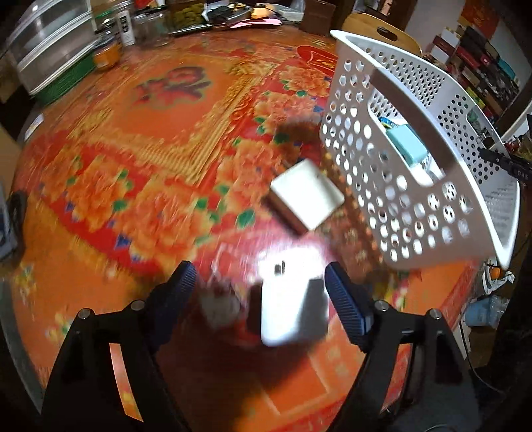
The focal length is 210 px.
Operator: Facing the lens head-on, would the basket at (415, 149) be off to your right or left?
A. left B. right
Robot: A
Operator: Suppose the arm on whichever side of the frame is closer handles the basket at (415, 149). Is that the right-side arm?
A. no B. yes
Robot: B
